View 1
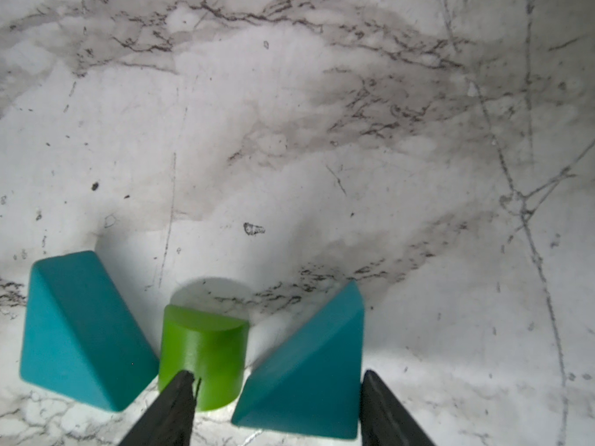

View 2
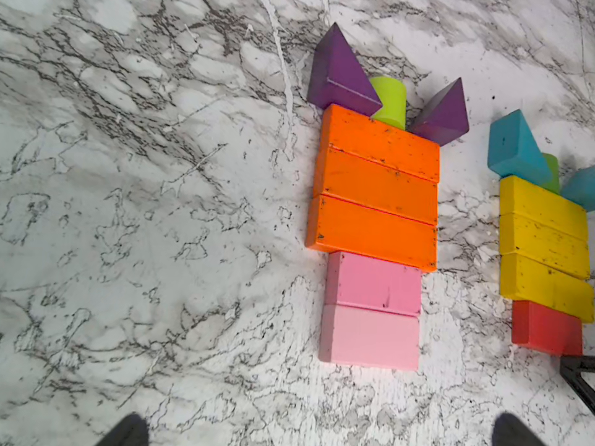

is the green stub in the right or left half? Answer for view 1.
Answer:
left
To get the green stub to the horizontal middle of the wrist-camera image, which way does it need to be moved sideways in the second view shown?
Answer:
left
